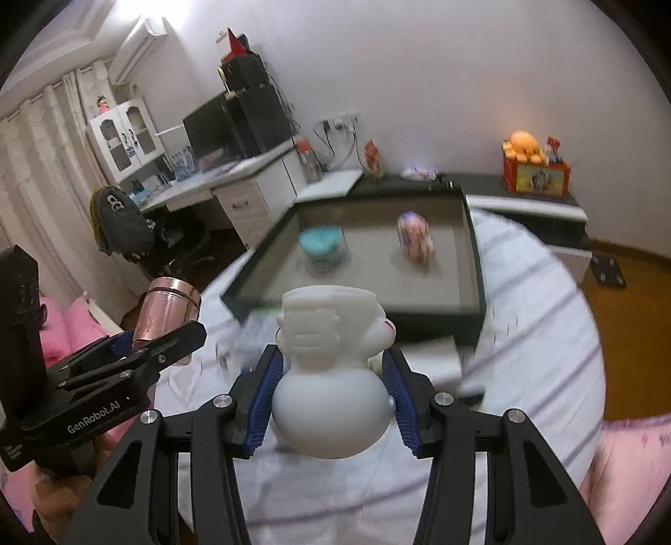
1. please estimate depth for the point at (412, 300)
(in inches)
About 10.7 inches.
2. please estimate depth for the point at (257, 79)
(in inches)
About 38.8 inches.
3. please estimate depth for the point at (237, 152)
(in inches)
About 54.4 inches.
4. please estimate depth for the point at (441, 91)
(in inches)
About 34.7 inches.
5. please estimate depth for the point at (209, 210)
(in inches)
About 84.9 inches.
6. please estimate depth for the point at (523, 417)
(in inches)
About 2.2 inches.
